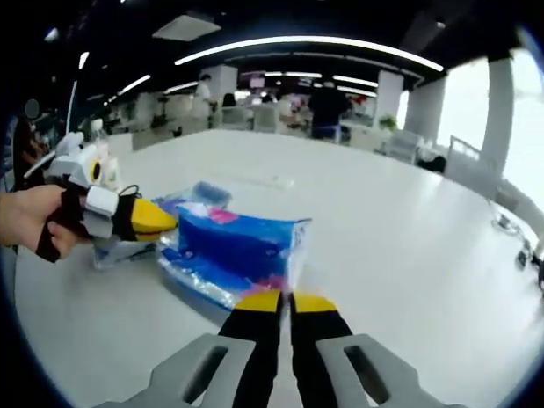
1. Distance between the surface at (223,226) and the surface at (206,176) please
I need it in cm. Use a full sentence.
The surface at (223,226) and the surface at (206,176) sit about 27 cm from each other.
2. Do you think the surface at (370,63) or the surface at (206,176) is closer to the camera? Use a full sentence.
For the surface at (370,63) versus the surface at (206,176), closer to the camera is the surface at (206,176).
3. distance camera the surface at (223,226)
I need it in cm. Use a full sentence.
Seen from the camera, the surface at (223,226) lies at a depth of 15 cm.
